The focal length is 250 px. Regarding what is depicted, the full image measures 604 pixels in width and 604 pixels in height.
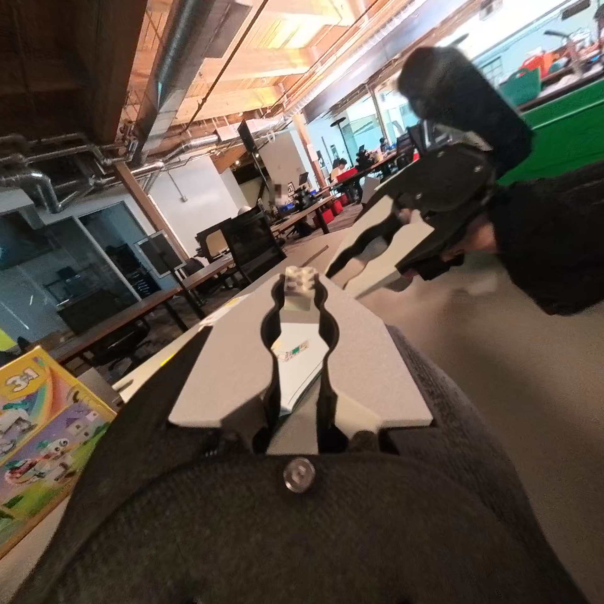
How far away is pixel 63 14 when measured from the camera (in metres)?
2.57

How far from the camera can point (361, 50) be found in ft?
16.26

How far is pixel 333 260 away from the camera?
25.5 centimetres

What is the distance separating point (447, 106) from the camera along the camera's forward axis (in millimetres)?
151

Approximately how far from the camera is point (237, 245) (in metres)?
2.14

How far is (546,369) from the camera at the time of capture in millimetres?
162

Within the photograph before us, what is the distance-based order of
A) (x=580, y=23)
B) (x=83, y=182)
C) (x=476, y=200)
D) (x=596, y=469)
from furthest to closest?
(x=83, y=182) > (x=580, y=23) > (x=476, y=200) > (x=596, y=469)

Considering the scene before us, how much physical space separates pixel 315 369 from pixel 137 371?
17.11 inches

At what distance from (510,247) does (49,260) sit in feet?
21.60

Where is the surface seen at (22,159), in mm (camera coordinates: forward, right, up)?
(3305, -3645, 1856)

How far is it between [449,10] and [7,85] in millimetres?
6315

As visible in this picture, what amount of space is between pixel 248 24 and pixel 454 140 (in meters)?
4.99

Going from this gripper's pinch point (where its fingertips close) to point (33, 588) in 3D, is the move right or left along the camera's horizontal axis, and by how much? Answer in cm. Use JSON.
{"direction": "left", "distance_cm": 4.3}

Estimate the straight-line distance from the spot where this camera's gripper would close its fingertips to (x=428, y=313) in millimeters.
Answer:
172

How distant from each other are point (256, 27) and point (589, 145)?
19.098 feet

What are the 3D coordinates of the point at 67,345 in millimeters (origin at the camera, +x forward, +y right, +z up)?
(2120, -1962, -362)

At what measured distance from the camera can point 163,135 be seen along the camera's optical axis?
13.356 ft

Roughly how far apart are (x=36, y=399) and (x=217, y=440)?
12.67 inches

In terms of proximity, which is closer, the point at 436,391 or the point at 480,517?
the point at 480,517

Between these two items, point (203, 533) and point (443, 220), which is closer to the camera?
point (203, 533)

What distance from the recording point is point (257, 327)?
9.4cm

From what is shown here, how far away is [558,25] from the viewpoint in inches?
124.84

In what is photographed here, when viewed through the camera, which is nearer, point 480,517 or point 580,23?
point 480,517

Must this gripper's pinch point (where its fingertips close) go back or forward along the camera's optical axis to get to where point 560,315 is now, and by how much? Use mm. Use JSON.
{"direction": "forward", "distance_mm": 39}

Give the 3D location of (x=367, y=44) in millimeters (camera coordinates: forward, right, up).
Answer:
(4827, 1249, 4905)

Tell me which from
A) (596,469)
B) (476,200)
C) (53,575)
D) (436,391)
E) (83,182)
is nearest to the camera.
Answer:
(53,575)

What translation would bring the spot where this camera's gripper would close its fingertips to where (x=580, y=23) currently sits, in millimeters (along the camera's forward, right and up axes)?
(2812, 3262, 3243)
